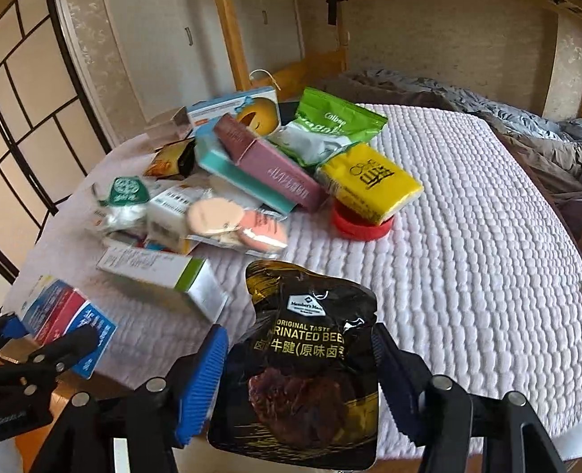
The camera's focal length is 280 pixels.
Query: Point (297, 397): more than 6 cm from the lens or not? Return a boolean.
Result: true
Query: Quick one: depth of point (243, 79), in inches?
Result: 48.5 in
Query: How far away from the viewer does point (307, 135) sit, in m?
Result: 0.253 m
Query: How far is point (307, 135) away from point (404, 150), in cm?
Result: 11.6 cm
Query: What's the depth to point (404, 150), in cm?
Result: 28.5 cm
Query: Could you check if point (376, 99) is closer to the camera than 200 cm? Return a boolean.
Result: true
